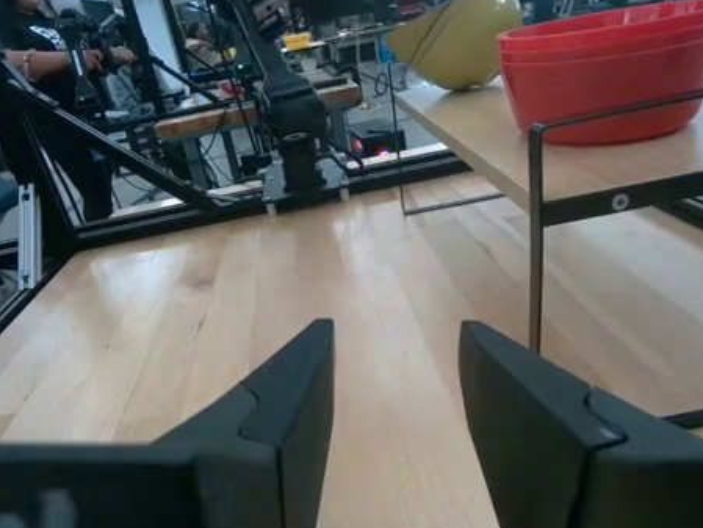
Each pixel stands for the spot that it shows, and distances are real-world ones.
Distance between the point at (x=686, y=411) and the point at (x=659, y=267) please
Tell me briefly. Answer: Roughly 173 mm.
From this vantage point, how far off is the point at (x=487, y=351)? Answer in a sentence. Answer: It's roughly 89 mm from the lens.
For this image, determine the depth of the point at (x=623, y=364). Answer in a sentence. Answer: I'd say 335 mm.
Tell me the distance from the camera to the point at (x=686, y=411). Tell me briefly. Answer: Roughly 293 mm.
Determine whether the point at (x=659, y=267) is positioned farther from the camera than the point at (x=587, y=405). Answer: Yes.
